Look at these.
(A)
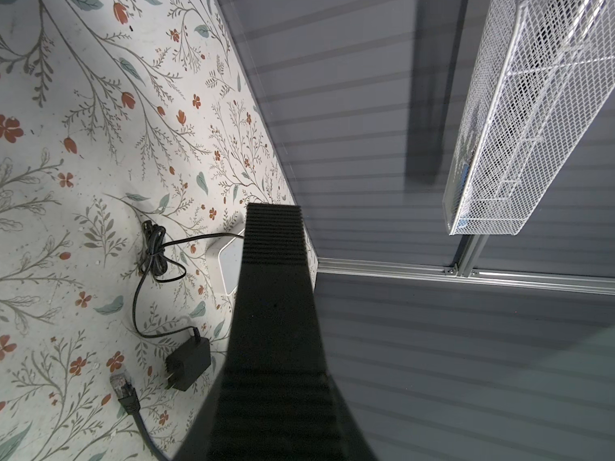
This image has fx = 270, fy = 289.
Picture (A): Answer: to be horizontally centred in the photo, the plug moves right.
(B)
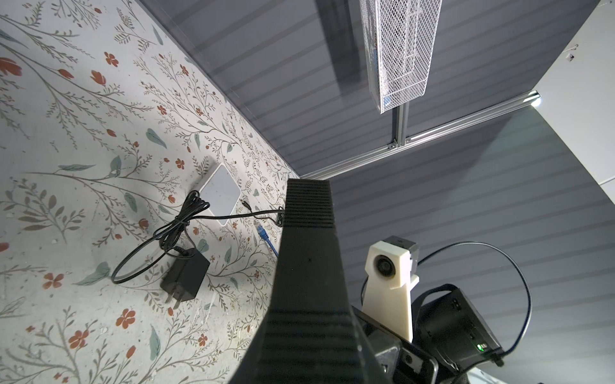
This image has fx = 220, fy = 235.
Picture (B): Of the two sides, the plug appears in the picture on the left.
